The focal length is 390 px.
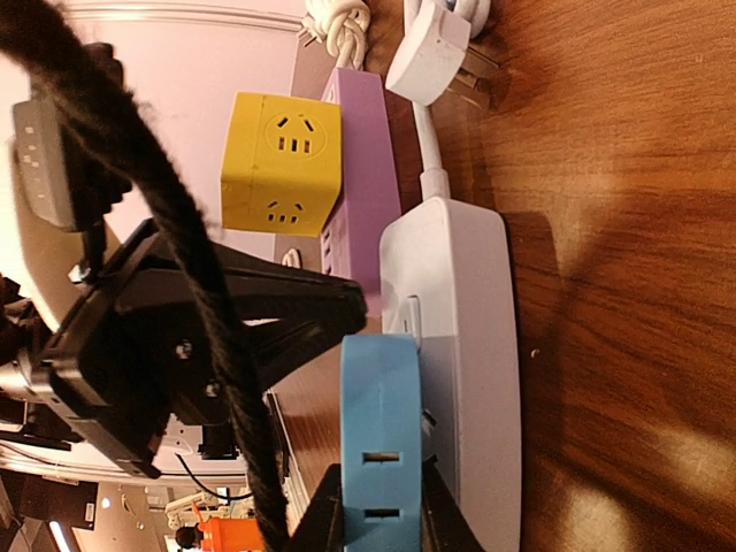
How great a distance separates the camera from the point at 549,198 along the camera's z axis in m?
0.11

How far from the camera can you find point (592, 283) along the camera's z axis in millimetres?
90

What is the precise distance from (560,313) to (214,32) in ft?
2.78

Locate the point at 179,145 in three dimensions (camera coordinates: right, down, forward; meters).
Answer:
(-0.375, -0.248, 0.665)

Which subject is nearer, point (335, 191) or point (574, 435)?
point (574, 435)

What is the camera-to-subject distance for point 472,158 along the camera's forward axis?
0.14m

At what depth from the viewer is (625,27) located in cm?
7.4

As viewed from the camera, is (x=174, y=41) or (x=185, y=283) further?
(x=174, y=41)

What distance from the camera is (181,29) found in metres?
0.63

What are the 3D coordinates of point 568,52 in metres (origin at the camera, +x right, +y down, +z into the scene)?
(0.059, -0.066, 0.094)

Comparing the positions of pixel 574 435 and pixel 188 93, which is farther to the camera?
pixel 188 93

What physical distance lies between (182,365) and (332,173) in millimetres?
111

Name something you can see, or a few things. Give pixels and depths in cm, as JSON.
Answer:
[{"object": "yellow cube socket", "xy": [282, 162], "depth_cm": 17.6}, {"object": "purple strip", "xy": [367, 173], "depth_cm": 20.1}, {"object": "blue plug", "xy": [380, 431], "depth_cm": 7.3}]

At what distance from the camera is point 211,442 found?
0.52 m

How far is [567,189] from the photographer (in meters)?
0.10

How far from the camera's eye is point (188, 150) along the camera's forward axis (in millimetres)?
671

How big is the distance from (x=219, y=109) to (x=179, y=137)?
0.308 ft

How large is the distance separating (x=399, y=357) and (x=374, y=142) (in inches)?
6.33
